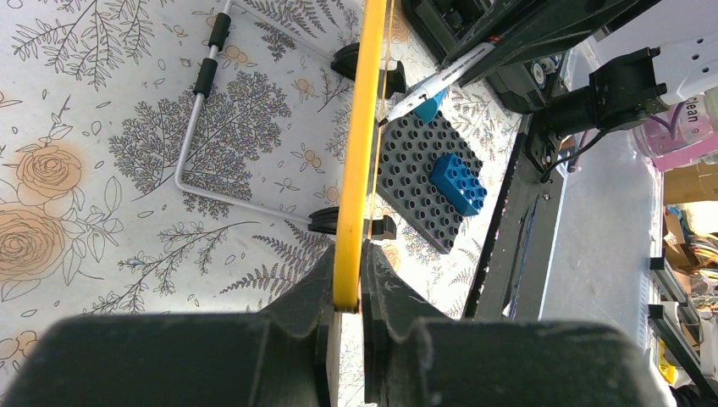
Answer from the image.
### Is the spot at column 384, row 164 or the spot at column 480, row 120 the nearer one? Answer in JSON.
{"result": "spot at column 384, row 164"}

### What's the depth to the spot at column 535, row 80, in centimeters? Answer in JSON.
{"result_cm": 45.8}

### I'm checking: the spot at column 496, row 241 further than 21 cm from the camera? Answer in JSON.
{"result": true}

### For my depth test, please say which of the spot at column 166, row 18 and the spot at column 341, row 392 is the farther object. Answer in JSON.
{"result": "spot at column 341, row 392"}

